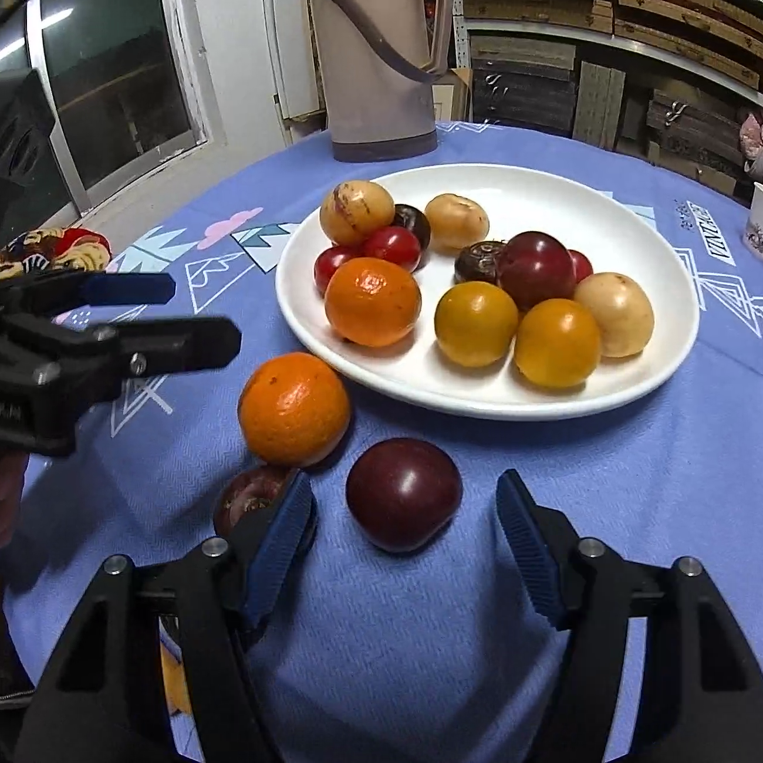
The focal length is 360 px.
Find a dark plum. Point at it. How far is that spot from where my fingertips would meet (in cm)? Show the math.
Where the fingertips would meet: pixel (405, 486), depth ≈ 12.9 cm
Dark plum: pixel (404, 495), depth ≈ 10.9 cm
Ahead = object depth - fingertip depth = 10.9 - 12.9 = -2.0 cm
Right of the fingertips ≈ -0.1 cm
Down from the fingertips ≈ -0.3 cm
Total distance = √(ahead² + right² + down²) = √((-2.0)² + (-0.1)² + (-0.3)²) = 2.0 cm
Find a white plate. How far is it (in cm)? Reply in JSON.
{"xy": [672, 353], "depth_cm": 13.1}
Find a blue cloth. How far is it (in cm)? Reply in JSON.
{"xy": [702, 499], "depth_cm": 11.8}
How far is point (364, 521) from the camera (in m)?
0.11
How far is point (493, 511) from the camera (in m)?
0.13
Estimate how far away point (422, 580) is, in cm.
11.8
